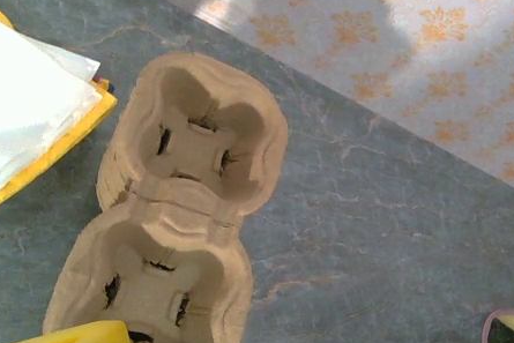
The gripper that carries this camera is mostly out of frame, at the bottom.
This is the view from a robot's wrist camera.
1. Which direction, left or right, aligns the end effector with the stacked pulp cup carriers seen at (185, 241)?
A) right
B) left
B
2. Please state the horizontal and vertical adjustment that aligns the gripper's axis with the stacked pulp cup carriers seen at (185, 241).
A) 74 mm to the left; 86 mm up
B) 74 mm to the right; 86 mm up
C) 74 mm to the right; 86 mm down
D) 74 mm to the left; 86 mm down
D
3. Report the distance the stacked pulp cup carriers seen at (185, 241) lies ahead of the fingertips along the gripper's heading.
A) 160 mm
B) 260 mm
A
